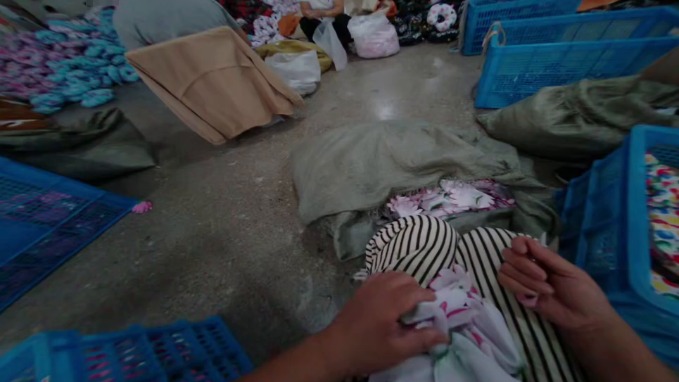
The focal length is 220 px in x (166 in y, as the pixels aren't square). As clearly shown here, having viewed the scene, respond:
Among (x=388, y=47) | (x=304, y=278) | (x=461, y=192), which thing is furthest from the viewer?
(x=388, y=47)

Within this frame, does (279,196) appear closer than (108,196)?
Yes

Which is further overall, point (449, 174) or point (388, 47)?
point (388, 47)

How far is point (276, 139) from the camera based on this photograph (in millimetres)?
1302

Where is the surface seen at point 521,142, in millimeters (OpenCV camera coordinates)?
(718, -250, 740)

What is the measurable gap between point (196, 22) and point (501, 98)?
1.48 meters

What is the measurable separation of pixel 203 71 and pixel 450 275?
4.179 feet

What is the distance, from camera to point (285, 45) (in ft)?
5.06

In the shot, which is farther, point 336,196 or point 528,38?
point 528,38

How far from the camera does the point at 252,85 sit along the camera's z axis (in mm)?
1029

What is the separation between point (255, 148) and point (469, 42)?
1893 mm

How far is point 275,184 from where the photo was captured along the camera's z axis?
109.4 cm

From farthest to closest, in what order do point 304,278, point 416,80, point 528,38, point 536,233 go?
point 416,80
point 528,38
point 304,278
point 536,233

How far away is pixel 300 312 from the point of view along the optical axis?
74.7 cm

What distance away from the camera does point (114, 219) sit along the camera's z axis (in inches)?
48.34

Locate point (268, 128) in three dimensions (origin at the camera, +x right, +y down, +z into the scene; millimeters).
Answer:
(-476, -569, 1455)

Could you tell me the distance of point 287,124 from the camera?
4.584 feet

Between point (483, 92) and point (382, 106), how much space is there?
0.57 metres

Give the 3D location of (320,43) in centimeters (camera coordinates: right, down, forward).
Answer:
(-17.3, -160.5, 156.6)

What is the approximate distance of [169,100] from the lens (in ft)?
3.31

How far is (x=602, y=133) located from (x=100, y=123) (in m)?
2.28

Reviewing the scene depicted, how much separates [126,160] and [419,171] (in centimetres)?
159.1

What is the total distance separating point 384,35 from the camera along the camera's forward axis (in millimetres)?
1552
